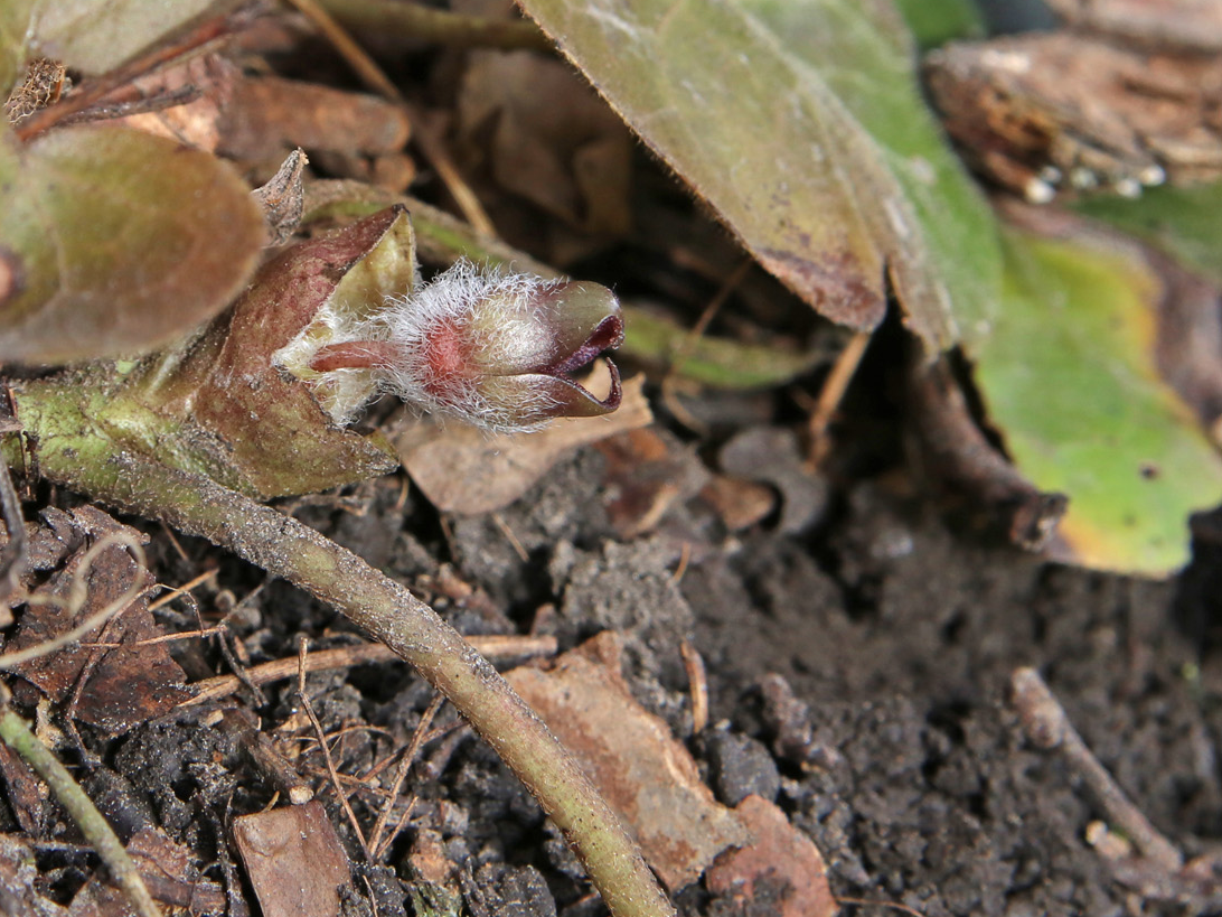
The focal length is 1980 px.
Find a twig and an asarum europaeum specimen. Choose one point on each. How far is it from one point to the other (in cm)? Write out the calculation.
Twig: at (356, 657), depth ≈ 11.7 cm
Asarum europaeum specimen: at (486, 346), depth ≈ 11.0 cm
Offset across the image ≈ 2.0 cm
Depth offset = 11.7 - 11.0 = 0.7 cm
Distance = √(offset across the image² + depth offset²) = √(2.0² + 0.7²) = 2.1 cm
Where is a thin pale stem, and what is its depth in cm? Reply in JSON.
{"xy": [425, 22], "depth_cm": 13.8}
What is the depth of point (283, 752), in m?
0.113
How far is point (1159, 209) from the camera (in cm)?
15.7
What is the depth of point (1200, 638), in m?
0.145
